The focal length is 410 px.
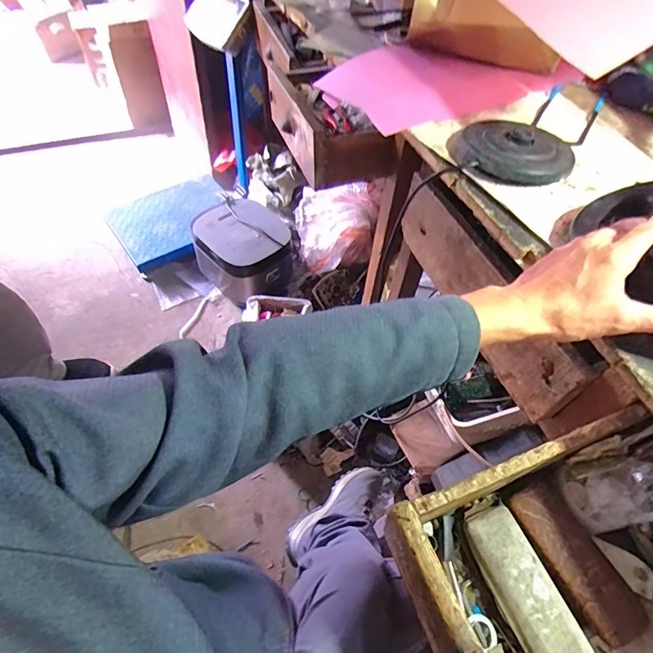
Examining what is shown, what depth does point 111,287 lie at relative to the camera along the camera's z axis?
133.9cm

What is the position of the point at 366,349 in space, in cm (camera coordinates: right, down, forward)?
(3.1, 1.8, 32.6)

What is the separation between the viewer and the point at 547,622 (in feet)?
1.281

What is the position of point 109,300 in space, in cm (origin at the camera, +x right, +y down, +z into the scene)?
(-69.7, -8.4, 132.4)

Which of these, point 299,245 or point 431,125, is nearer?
point 431,125

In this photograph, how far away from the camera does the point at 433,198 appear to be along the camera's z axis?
24.91 inches

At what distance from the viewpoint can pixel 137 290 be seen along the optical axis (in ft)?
4.473

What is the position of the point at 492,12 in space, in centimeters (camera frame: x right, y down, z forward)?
(25.4, -47.8, 62.9)

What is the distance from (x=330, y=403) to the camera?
1.053 feet

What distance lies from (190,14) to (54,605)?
1560 mm

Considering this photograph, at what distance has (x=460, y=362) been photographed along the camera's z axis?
1.161ft

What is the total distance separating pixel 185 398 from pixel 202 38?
1538mm

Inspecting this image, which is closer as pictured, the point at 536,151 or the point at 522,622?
the point at 522,622

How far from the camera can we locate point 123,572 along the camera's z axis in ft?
0.773

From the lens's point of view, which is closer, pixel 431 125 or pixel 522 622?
pixel 522 622

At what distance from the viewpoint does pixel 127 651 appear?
0.240 m

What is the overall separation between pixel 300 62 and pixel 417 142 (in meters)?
0.591

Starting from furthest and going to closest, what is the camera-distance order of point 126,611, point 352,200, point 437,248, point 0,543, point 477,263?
point 352,200 > point 437,248 > point 477,263 > point 126,611 > point 0,543

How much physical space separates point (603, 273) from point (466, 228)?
10.44 inches

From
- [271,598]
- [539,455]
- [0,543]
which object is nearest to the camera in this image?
[0,543]

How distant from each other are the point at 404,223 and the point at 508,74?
0.999ft

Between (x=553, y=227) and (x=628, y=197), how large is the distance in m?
0.078

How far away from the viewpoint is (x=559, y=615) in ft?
1.288
